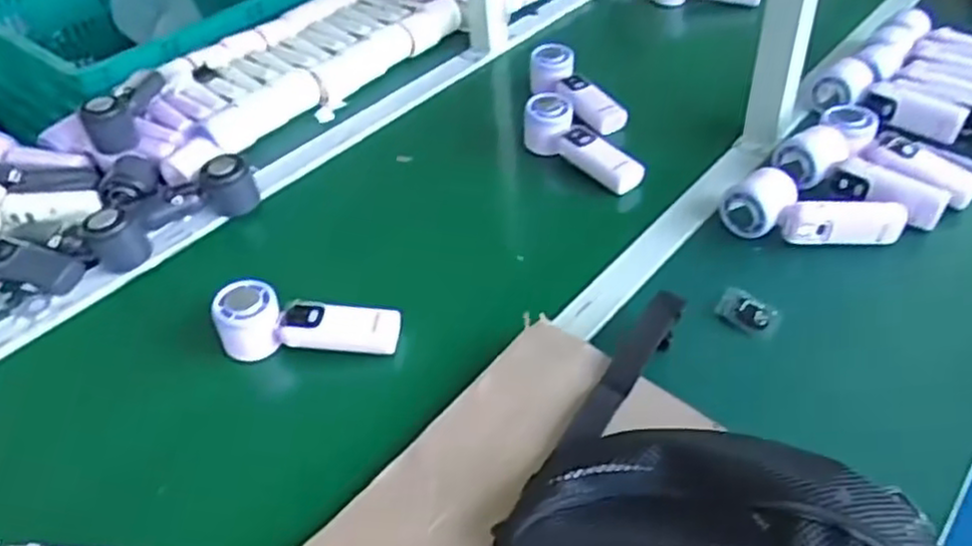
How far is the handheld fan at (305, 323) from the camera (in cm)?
67.3
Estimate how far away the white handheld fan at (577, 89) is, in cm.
93.2
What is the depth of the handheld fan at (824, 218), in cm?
72.0
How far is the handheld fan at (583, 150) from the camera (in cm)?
84.3
